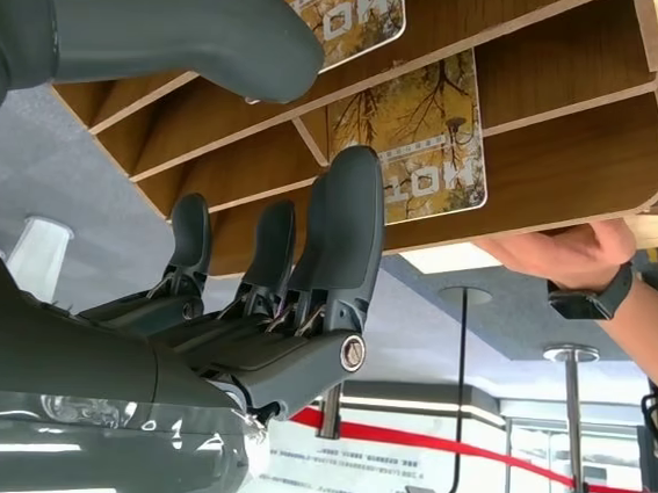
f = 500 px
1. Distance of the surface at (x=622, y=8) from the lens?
128 mm
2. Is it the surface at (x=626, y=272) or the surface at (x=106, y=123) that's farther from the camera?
The surface at (x=626, y=272)
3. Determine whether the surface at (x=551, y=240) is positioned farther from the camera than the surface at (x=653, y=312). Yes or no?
No
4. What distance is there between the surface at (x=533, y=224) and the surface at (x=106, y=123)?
162 mm
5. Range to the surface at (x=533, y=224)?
148 mm
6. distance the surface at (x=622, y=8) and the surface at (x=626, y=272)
355 mm
